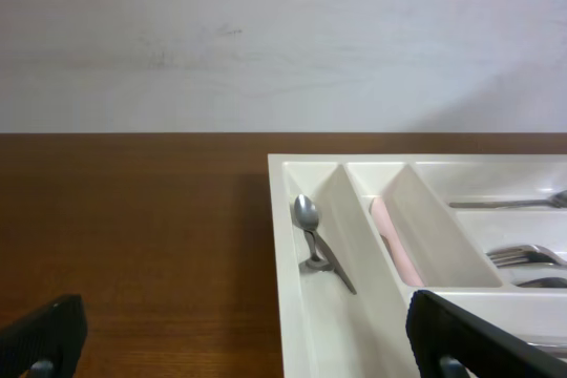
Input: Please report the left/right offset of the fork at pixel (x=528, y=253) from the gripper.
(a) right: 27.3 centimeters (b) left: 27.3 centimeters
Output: a
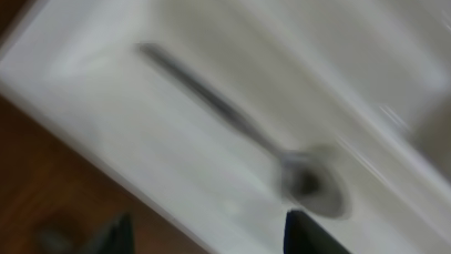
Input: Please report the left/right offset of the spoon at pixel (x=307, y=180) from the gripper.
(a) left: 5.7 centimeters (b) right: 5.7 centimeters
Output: b
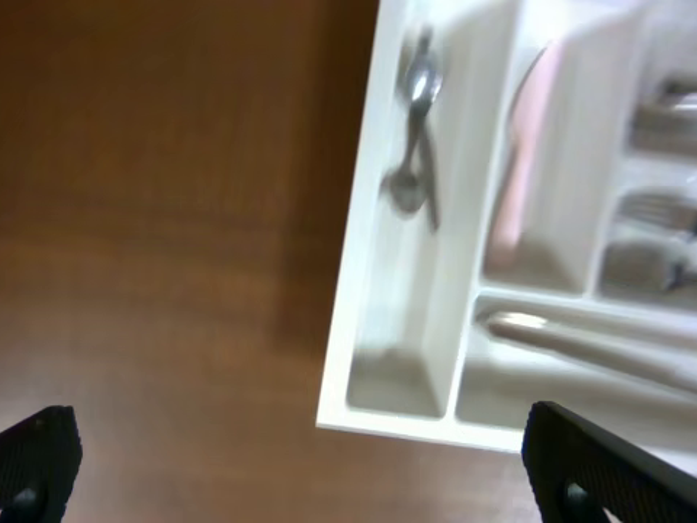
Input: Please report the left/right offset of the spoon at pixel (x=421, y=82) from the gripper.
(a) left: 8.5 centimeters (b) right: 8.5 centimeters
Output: b
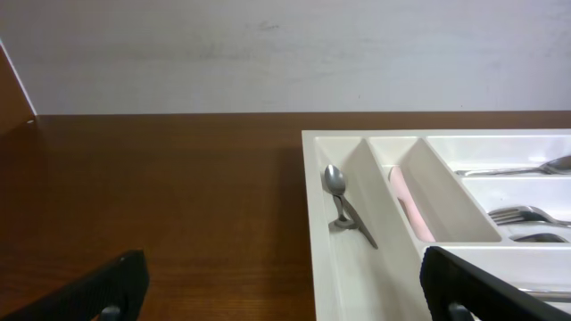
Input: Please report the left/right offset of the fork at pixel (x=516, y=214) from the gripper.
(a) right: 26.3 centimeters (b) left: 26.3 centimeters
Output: a
